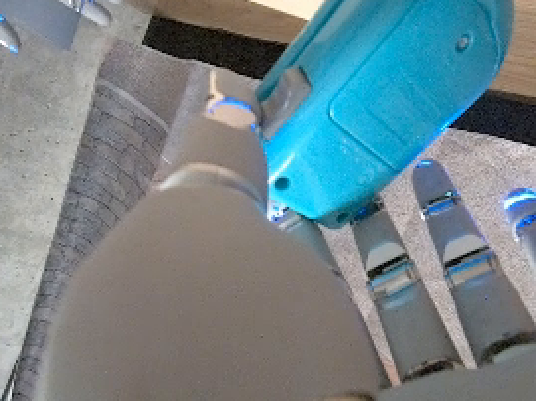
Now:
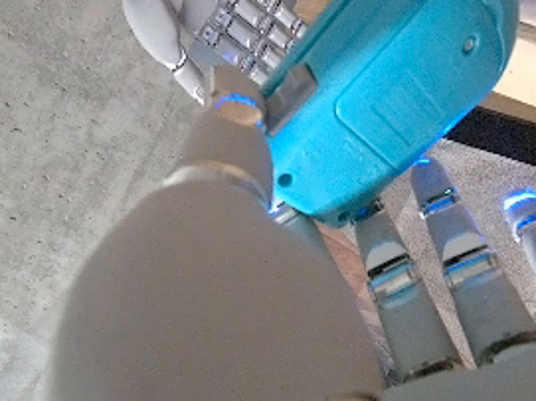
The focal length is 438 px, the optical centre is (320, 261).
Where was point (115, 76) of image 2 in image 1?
out of view
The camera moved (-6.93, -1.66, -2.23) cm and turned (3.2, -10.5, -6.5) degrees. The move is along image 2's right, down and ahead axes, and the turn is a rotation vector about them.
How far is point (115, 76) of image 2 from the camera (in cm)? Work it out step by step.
Match in image 1: out of view, so can't triangulate
Depth by eye: about 82.2 cm
